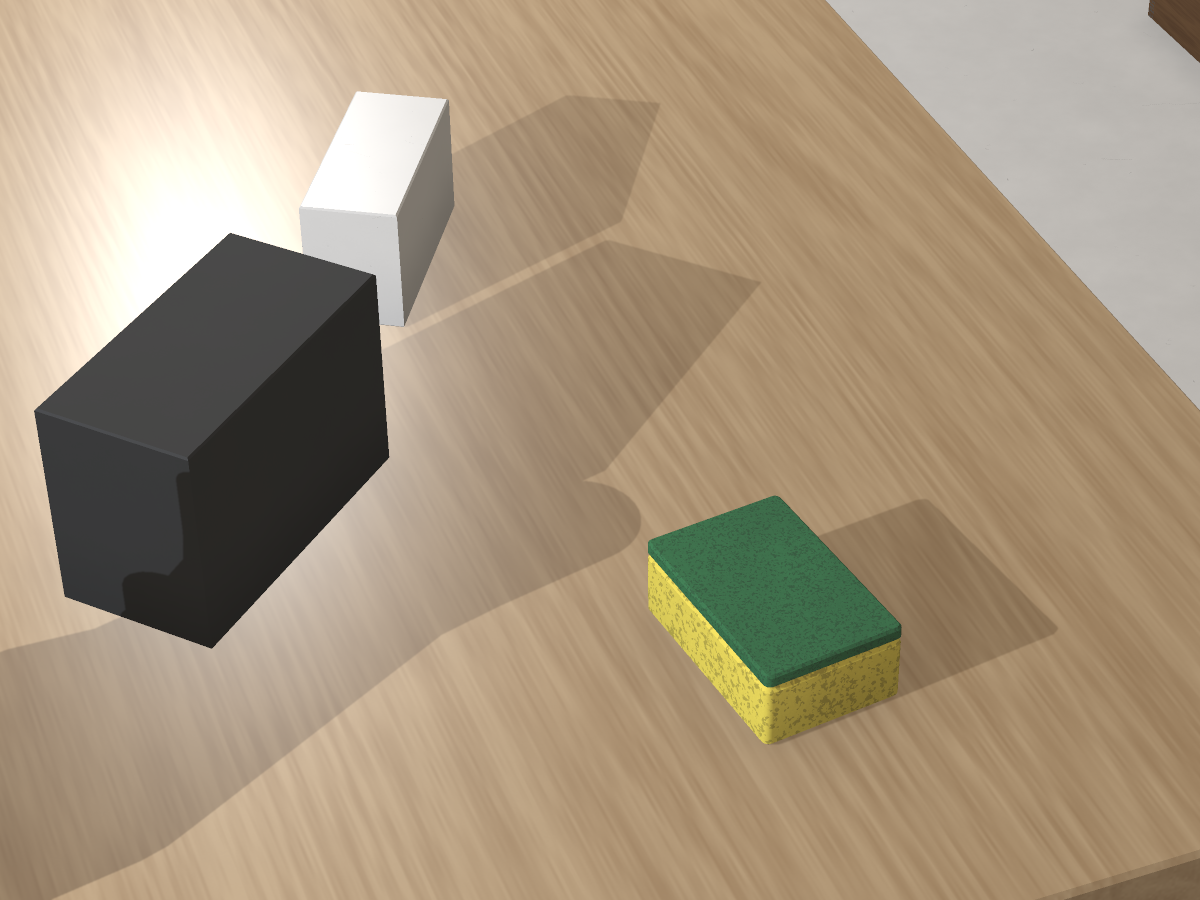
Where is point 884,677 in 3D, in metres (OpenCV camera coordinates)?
(0.103, 0.082, 1.067)

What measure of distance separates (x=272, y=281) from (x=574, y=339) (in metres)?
0.169

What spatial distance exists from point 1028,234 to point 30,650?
1.597 ft

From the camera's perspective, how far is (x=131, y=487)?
3.515ft

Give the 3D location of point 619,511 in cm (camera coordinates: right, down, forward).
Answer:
(0.8, 2.4, 116.5)

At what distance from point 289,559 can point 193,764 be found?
4.43 inches

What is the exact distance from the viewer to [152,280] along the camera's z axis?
1297 mm

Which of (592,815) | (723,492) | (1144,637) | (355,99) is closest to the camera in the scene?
(592,815)

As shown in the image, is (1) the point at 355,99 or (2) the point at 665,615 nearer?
(2) the point at 665,615

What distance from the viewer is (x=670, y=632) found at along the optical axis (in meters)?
1.103

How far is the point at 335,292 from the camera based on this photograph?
3.702 ft

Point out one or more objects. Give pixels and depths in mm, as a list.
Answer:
- sponge (773,618): 1061 mm

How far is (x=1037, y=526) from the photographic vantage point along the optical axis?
1.154m

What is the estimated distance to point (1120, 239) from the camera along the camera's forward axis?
102.07 inches

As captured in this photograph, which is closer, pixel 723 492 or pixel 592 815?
pixel 592 815

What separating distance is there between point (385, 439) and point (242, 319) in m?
0.097

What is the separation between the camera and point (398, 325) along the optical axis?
126.5 centimetres

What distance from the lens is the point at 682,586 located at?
1079 mm
